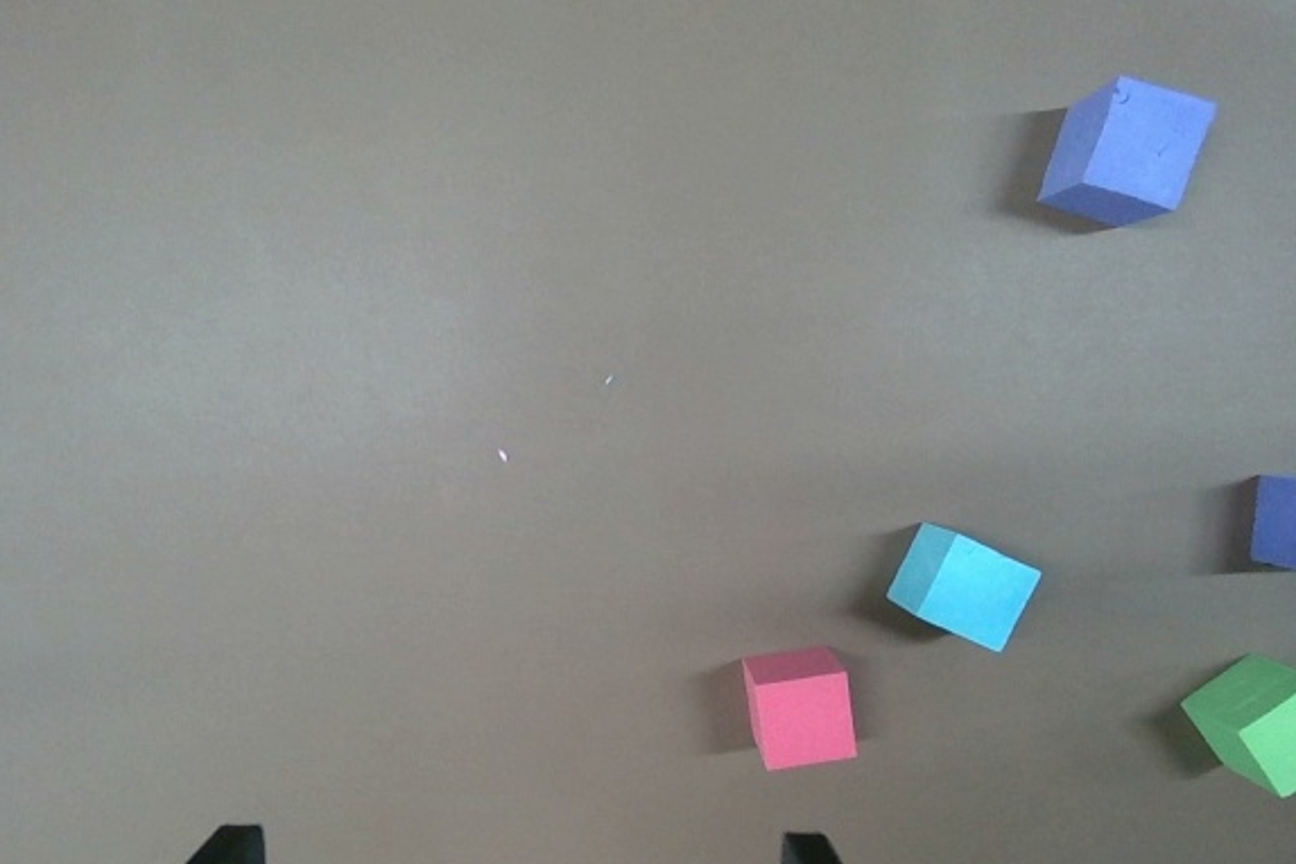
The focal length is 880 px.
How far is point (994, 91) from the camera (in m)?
0.561
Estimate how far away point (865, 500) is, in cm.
60.9
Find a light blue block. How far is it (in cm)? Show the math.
Position in the image: (957, 582)
Edge pixels: (906, 559), (1020, 614)
Size in pixels = √((1020 - 906)² + (614 - 559)²) = 127 px
Real size ≈ 7.9 cm
Distance from the camera = focal length × real size / size in pixels = 880 × 7.9 / 127 = 54.7 cm
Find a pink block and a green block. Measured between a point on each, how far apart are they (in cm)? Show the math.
Pink block: at (801, 706), depth ≈ 57.4 cm
Green block: at (1242, 711), depth ≈ 58.0 cm
Difference across the image ≈ 29.8 cm
Depth difference = 58.0 - 57.4 = 0.6 cm
Straight-line distance = √(difference across the image² + depth difference²) = √(29.8² + 0.6²) = 29.8 cm
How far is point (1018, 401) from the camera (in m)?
0.595
